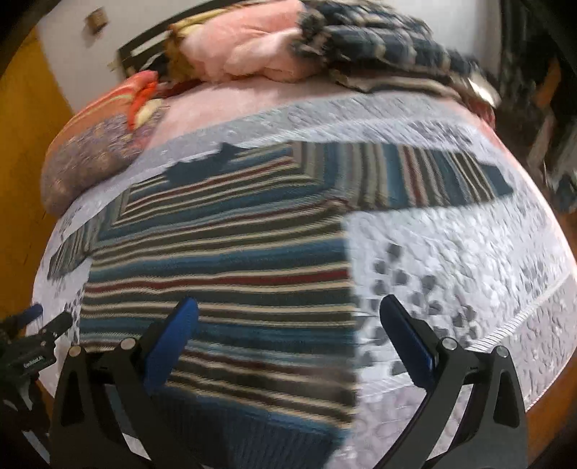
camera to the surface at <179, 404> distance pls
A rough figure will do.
It's about 198 millimetres away.
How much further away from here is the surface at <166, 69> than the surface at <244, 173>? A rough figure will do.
Around 535 millimetres deeper.
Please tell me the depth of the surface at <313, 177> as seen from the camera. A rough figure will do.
Maybe 348 millimetres.
